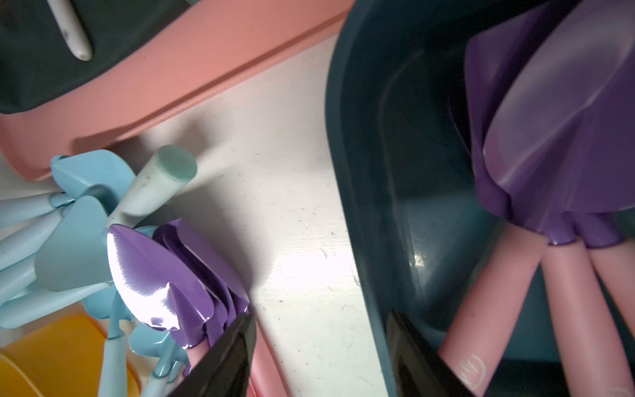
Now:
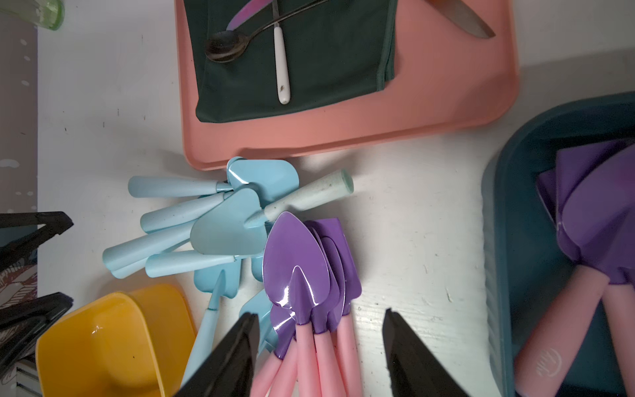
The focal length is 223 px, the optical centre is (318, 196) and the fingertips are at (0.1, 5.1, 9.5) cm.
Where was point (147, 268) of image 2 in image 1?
[2, 321]
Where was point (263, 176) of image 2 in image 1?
[98, 175]
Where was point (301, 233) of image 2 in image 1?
[145, 246]
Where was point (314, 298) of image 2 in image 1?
[200, 312]
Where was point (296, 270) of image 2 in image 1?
[170, 286]
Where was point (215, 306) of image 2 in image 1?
[117, 333]
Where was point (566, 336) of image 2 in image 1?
[485, 336]
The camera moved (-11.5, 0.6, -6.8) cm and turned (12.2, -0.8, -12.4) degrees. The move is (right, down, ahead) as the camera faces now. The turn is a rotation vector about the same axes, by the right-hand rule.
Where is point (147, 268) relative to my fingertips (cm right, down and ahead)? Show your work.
Match in image 1: (2, 321)
Lens distortion: small
Without the rotation = (2, 321) rotated by (-12.2, 0.8, 12.4) degrees = (-52, 305)
Parallax in x = -52 - 147 = -199 px
Pixels from centre = -52 - 318 = -370 px
Depth = (focal length × move right - pixels from centre × move ahead) / parallax = (223 × (-11.5) - (-370) × (-6.8)) / (-199) = (-2564.5 - 2516) / (-199) = -5080.5 / (-199) = 25.5 cm
Right of the camera ≈ -19.7 cm
Down from the camera ≈ 7.8 cm
From the fingertips = (right, down, depth) - fingertips = (-19.7, 7.8, 25.5) - (0.1, 5.1, 9.5) = (-19.8, 2.7, 16.0) cm
Between the fingers? no
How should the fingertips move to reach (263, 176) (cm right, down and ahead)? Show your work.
Match in image 1: (98, 175)
Lens distortion: small
Without the rotation = (98, 175) rotated by (-12.2, 0.8, 12.4) degrees = (112, 177)
Parallax in x = 112 - 263 = -151 px
Pixels from centre = 112 - 318 = -206 px
Depth = (focal length × move right - pixels from centre × move ahead) / parallax = (223 × (-11.5) - (-206) × (-6.8)) / (-151) = (-2564.5 - 1400.8) / (-151) = -3965.3 / (-151) = 26.3 cm
Right of the camera ≈ -6.5 cm
Down from the camera ≈ -2.2 cm
From the fingertips = (right, down, depth) - fingertips = (-6.5, -2.2, 26.3) - (0.1, 5.1, 9.5) = (-6.6, -7.3, 16.8) cm
Between the fingers? no
